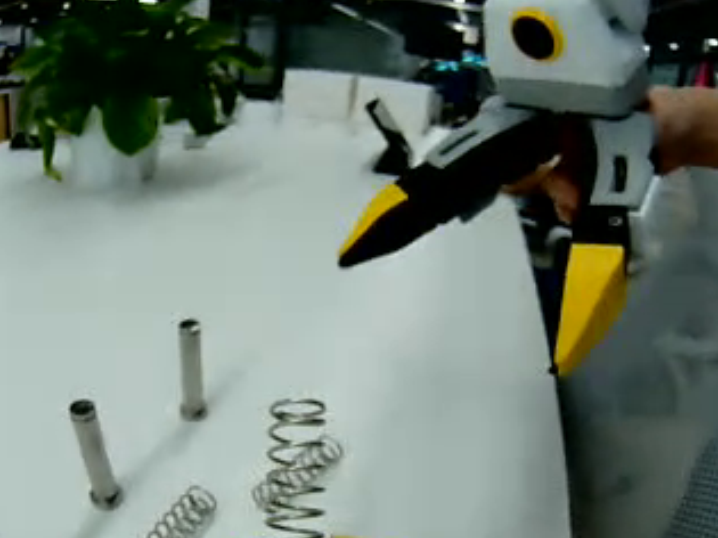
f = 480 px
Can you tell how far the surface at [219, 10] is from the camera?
5323 mm
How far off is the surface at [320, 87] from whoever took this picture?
1421 mm
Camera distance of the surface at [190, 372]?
242 mm
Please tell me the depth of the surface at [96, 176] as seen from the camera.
610 mm
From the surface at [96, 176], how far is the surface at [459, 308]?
523 mm
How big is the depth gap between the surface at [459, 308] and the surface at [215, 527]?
238 mm
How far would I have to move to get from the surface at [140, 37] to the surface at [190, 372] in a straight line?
466 mm
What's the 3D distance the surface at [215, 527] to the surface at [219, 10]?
6371 mm
